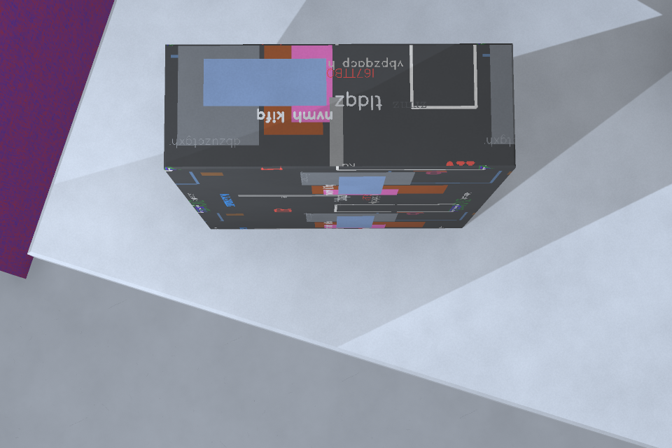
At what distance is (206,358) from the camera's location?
5.194 feet

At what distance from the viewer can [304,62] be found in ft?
1.735

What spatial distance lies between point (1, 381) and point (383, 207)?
1057mm

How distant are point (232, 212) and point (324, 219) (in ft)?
0.188

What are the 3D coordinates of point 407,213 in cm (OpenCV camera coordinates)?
(3.9, -0.5, 66.9)

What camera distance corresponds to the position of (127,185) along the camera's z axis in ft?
2.418

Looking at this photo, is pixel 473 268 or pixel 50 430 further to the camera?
pixel 50 430

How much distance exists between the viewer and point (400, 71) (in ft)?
1.734

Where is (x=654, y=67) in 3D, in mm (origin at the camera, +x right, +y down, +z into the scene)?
(191, -94, 748)

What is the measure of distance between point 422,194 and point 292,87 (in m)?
0.104

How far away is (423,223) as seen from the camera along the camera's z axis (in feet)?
2.334

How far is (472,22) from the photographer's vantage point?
2.462ft

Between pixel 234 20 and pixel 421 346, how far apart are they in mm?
225

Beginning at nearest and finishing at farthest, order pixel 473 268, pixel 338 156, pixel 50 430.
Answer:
pixel 338 156, pixel 473 268, pixel 50 430

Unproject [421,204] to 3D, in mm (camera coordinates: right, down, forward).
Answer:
(43, -10, 632)

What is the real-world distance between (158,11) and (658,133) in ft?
1.013

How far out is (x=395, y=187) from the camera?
0.576 m

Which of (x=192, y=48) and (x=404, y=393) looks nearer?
(x=192, y=48)

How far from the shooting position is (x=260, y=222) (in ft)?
2.311

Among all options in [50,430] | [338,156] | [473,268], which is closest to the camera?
[338,156]

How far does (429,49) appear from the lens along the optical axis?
53.0 centimetres

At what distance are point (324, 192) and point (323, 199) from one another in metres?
0.025

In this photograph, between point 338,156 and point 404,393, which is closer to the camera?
point 338,156
